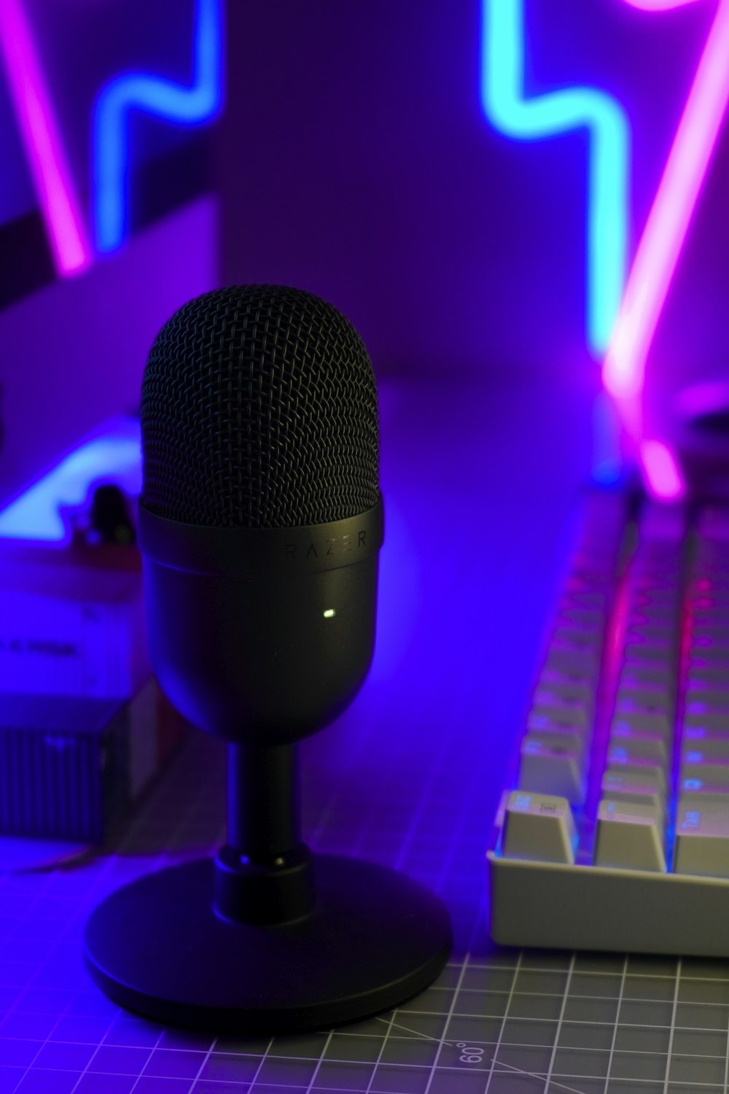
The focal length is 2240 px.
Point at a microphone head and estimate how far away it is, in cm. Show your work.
Pixel: (259, 413)
Edges: (233, 286), (283, 525)
Size in pixels = √((283 − 233)² + (525 − 286)²) = 244 px
Physical size ≈ 5.6 cm
Distance from the camera = focal length × physical size / size in pixels = 2240 × 5.6 / 244 = 51.4 cm
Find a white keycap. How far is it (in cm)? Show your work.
Pixel: (539, 828)
Edges: (506, 804), (574, 853)
Size in pixels = √((574 − 506)² + (853 − 804)²) = 84 px
Physical size ≈ 2.1 cm
Distance from the camera = focal length × physical size / size in pixels = 2240 × 2.1 / 84 = 56.0 cm
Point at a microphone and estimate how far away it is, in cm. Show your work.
Pixel: (264, 669)
Edges: (259, 286), (264, 1030)
Size in pixels = √((264 − 259)² + (1030 − 286)²) = 744 px
Physical size ≈ 17.5 cm
Distance from the camera = focal length × physical size / size in pixels = 2240 × 17.5 / 744 = 52.7 cm
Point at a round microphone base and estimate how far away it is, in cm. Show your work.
Pixel: (268, 964)
Edges: (87, 957), (448, 944)
Size in pixels = √((448 − 87)² + (957 − 944)²) = 361 px
Physical size ≈ 8.8 cm
Distance from the camera = focal length × physical size / size in pixels = 2240 × 8.8 / 361 = 54.6 cm
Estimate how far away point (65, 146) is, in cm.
71.4
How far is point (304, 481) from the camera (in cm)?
51.5
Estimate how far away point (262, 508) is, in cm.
51.4
